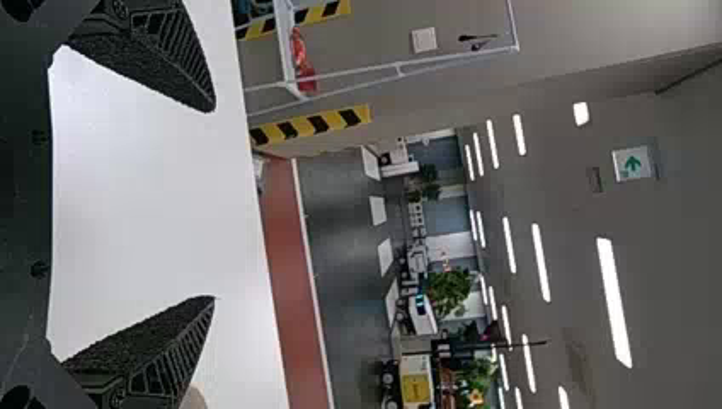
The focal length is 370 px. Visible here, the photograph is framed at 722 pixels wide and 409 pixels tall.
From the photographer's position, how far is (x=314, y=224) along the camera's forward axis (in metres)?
3.530

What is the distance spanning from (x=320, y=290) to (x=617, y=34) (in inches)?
112.89

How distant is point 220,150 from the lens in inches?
18.25

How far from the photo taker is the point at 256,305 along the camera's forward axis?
48.8 centimetres

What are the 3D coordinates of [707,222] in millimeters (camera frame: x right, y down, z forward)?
(2161, 122, 2280)

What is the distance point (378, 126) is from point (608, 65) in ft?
4.123

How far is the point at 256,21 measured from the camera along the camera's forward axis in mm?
2189

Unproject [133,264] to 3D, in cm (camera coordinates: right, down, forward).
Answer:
(-19.2, 5.2, 30.9)

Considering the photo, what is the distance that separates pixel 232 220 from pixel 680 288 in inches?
131.65

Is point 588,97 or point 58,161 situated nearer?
point 58,161

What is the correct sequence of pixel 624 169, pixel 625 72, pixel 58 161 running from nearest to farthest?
pixel 58 161, pixel 625 72, pixel 624 169

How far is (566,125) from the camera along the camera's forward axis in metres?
4.210

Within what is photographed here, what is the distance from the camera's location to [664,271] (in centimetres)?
278.8

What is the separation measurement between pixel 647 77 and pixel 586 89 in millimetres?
328

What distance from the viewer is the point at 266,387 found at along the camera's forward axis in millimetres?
481

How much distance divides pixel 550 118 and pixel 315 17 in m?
3.672

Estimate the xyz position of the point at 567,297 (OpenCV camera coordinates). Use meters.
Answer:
(2.872, 1.314, 5.090)

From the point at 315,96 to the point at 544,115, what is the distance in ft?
12.825

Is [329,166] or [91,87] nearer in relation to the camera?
[91,87]

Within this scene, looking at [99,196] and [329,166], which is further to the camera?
[329,166]

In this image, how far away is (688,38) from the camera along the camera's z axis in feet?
5.797

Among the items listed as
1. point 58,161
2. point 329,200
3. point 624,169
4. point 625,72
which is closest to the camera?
point 58,161

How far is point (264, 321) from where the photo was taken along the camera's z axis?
1.653 feet
